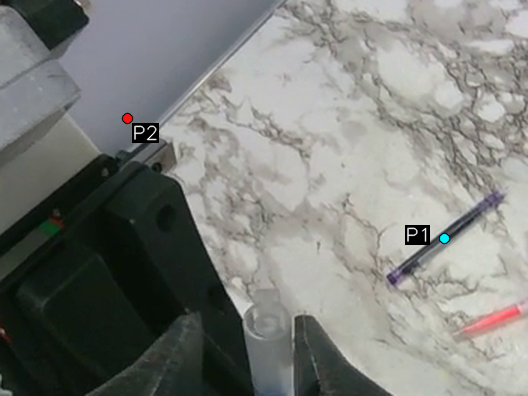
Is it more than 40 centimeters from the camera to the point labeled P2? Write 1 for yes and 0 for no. 1
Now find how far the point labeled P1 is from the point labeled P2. 41.6 centimeters
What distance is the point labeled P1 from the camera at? 48.3 centimeters
